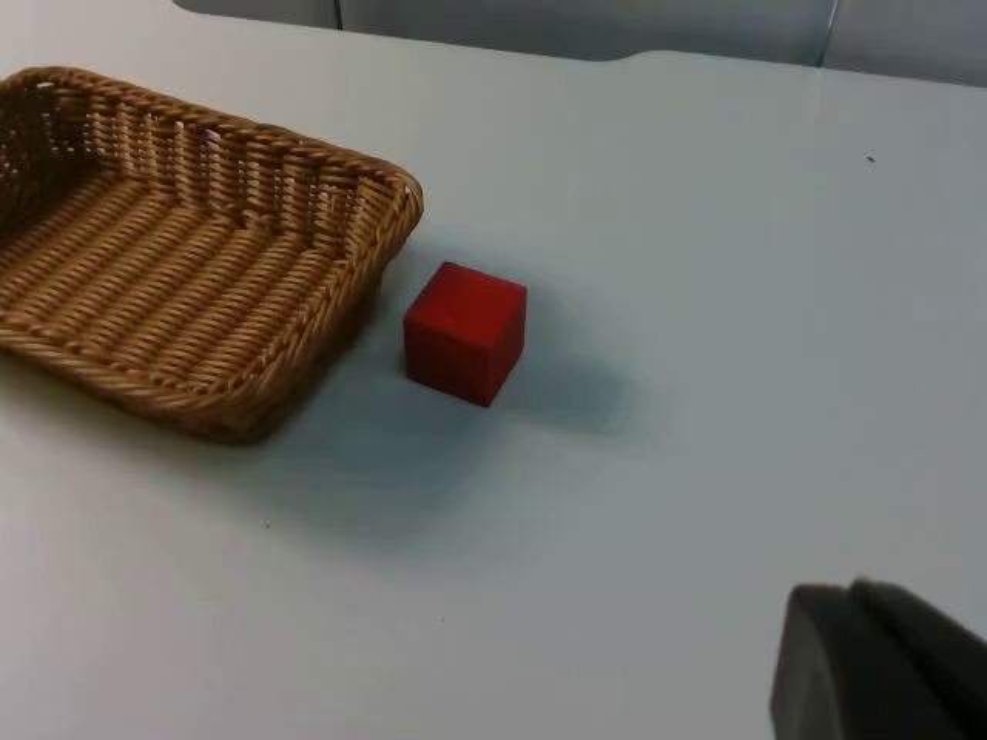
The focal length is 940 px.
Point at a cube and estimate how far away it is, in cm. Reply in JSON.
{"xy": [464, 332], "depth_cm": 47.6}
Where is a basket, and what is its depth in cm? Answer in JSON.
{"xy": [154, 278], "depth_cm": 55.9}
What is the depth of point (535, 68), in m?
0.734
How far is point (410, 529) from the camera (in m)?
0.455
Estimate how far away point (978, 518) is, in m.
0.463
